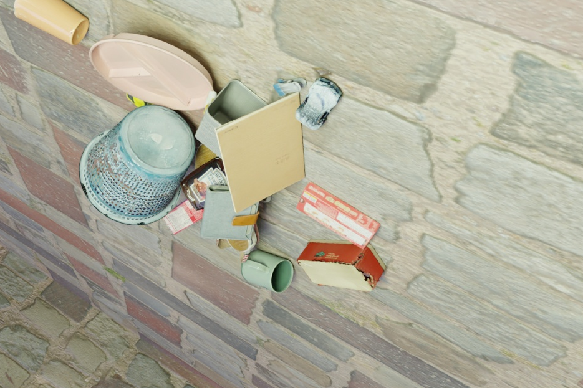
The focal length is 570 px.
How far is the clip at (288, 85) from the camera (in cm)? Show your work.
Edge pixels: (274, 89), (305, 80)
Physical size ~ 5.1 cm
Size in pixels = sqrt((305 - 274)**2 + (89 - 80)**2) = 32 px
Distance from the camera = focal length * physical size / size in pixels = 570 * 5.1 / 32 = 90.8 cm
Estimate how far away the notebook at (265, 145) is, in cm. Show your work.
Edge pixels: (297, 93), (236, 211)
Physical size ~ 22.7 cm
Size in pixels = sqrt((297 - 236)**2 + (211 - 93)**2) = 133 px
Distance from the camera = focal length * physical size / size in pixels = 570 * 22.7 / 133 = 97.3 cm
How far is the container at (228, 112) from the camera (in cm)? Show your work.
Edge pixels: (250, 89), (202, 144)
Physical size ~ 12.8 cm
Size in pixels = sqrt((250 - 202)**2 + (144 - 89)**2) = 73 px
Distance from the camera = focal length * physical size / size in pixels = 570 * 12.8 / 73 = 99.9 cm
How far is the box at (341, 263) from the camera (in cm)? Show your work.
Edge pixels: (297, 258), (384, 270)
Physical size ~ 18.0 cm
Size in pixels = sqrt((384 - 297)**2 + (270 - 258)**2) = 88 px
Distance from the camera = focal length * physical size / size in pixels = 570 * 18.0 / 88 = 116.6 cm
